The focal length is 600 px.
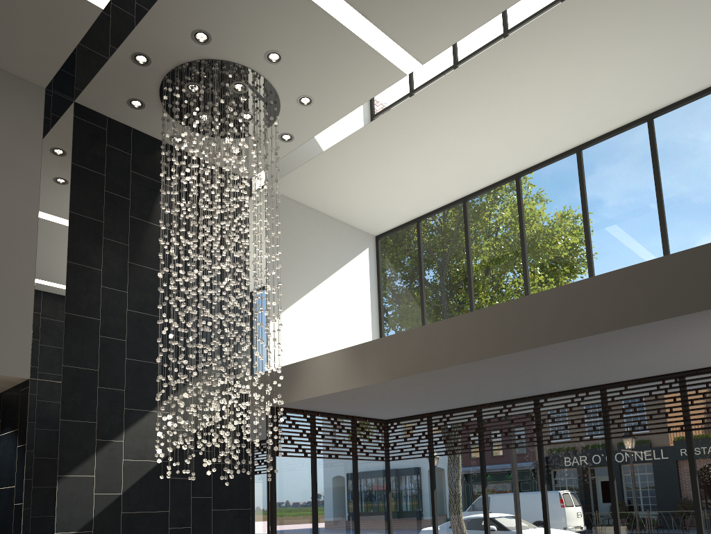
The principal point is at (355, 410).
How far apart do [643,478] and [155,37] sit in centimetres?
684

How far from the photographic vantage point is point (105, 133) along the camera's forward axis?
22.2 ft

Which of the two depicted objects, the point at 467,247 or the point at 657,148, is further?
the point at 467,247

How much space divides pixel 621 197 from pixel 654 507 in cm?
373

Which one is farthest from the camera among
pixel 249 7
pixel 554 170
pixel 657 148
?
pixel 554 170

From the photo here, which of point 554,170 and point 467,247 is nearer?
point 554,170

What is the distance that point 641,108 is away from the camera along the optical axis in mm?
6996

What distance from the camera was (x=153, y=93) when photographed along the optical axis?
21.2 ft

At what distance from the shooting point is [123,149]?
22.7 feet

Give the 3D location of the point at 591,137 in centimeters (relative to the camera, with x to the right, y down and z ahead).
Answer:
(297, -344, 753)

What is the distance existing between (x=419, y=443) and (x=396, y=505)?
1.07m

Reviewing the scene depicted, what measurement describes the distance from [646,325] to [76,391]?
5378mm

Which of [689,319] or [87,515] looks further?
[87,515]

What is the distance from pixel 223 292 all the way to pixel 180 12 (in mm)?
2538

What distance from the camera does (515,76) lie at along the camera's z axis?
6399mm

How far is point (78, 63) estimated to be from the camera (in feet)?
19.7

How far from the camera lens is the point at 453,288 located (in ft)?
29.2

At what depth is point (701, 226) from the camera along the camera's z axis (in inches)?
261

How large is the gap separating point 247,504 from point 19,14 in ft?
17.9

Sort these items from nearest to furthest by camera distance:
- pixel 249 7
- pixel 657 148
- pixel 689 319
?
1. pixel 689 319
2. pixel 249 7
3. pixel 657 148

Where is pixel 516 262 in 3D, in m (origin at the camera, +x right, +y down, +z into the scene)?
(2.20, -2.03, 8.20)

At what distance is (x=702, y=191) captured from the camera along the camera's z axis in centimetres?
665

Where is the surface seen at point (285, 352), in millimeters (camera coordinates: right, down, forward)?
(-966, -804, 8288)
